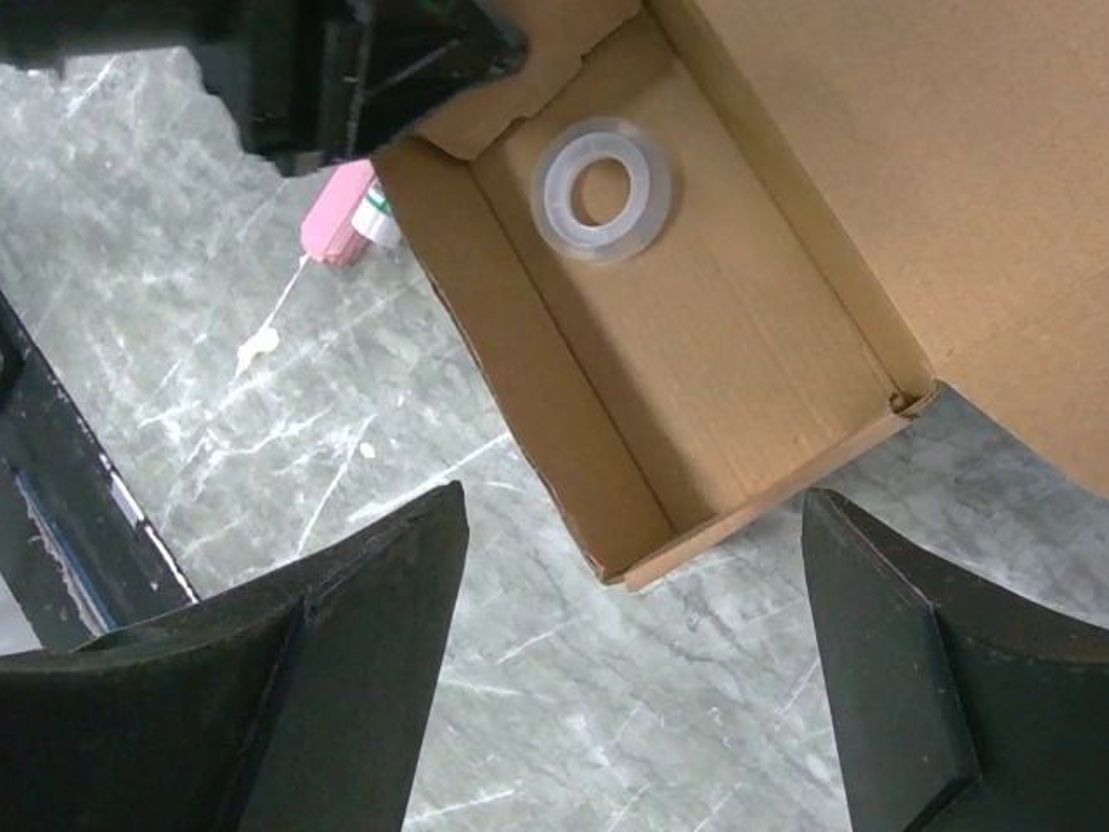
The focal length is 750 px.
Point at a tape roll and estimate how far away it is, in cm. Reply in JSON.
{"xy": [602, 139], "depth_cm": 26.8}
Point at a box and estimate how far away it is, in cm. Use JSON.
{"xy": [1030, 203], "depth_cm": 16.7}
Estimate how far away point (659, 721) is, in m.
0.27
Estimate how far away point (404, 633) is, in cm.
11.3
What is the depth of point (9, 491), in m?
0.43
